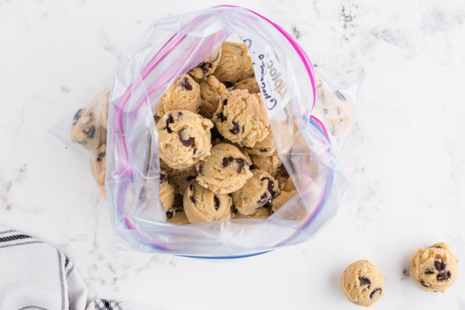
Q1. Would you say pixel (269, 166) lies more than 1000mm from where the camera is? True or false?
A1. False.

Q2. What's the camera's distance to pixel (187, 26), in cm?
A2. Pixel (187, 26) appears at a camera distance of 53.0cm.

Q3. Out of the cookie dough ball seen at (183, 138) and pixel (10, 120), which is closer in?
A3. Looking at the cookie dough ball seen at (183, 138) and pixel (10, 120), the camera sits closer to the cookie dough ball seen at (183, 138).

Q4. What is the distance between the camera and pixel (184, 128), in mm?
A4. From the viewpoint of this photo, pixel (184, 128) is 501mm away.

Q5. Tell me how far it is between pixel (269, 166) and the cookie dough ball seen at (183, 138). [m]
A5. Measured in 3D, the distance from pixel (269, 166) to the cookie dough ball seen at (183, 138) is 0.085m.

